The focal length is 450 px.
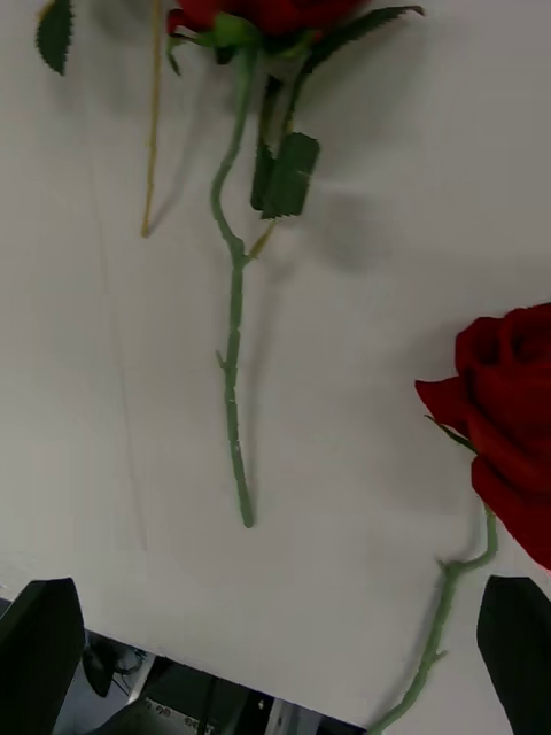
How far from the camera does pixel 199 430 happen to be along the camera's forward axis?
0.891 feet

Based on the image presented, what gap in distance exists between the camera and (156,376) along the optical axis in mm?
271

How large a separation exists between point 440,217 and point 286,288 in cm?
7.7

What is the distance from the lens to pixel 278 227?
21.8 centimetres

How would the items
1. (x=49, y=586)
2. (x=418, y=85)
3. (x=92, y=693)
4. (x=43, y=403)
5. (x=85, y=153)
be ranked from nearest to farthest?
(x=49, y=586) < (x=418, y=85) < (x=85, y=153) < (x=43, y=403) < (x=92, y=693)

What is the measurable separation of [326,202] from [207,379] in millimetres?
115

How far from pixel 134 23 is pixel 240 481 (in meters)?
0.243

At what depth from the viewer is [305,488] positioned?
25.6 centimetres

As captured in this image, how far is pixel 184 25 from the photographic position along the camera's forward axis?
174mm

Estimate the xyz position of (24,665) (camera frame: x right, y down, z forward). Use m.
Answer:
(-0.043, 0.052, 0.078)

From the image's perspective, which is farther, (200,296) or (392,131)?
(200,296)

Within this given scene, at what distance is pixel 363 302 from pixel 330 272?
21mm

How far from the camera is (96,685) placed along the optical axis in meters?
1.646

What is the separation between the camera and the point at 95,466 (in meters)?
0.315

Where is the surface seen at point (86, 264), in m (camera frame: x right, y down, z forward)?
(-0.108, -0.062, 0.266)

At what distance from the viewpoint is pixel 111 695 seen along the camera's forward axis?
177.6cm

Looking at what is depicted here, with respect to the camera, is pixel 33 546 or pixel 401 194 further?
pixel 33 546

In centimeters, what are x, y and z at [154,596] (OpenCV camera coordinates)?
(-8.6, 17.0, 33.5)

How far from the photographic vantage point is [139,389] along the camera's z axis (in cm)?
27.9

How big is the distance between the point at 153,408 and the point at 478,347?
0.616ft

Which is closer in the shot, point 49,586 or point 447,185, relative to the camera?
point 49,586

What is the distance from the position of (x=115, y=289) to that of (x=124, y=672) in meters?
1.931

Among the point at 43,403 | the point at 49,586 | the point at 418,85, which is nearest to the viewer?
the point at 49,586
